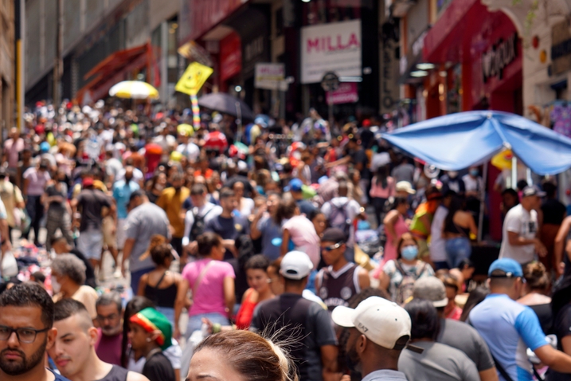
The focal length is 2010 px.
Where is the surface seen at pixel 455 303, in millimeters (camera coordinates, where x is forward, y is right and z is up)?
(16296, 1374, -913)

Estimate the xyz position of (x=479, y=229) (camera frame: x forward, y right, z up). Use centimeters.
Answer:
(2488, 240, -49)

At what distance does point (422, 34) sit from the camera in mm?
54367

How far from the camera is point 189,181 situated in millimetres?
33952

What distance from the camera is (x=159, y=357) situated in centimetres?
1171

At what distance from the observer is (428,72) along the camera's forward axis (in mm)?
59432

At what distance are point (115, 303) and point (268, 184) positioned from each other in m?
17.9

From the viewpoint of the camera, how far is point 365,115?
70502 millimetres

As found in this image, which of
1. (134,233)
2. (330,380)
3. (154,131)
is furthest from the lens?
(154,131)

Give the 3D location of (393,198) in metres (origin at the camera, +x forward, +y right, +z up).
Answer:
(26.01, 1.40, -0.11)

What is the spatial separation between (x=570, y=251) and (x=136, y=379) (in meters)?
12.1

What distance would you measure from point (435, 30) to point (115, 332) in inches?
1244

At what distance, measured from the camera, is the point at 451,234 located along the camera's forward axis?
23854 mm

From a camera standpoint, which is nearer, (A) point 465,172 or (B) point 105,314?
(B) point 105,314

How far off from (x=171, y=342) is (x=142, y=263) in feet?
32.6

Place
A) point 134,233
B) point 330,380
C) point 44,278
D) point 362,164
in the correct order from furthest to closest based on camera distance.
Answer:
point 362,164
point 134,233
point 44,278
point 330,380

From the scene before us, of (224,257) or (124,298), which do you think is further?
(224,257)

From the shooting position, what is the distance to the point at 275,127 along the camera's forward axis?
6677 cm

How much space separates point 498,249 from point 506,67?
1729cm

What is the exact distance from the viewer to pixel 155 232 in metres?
23.6

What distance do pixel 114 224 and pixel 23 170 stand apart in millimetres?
18558

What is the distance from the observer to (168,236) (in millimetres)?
25619

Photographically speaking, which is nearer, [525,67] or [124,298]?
[124,298]
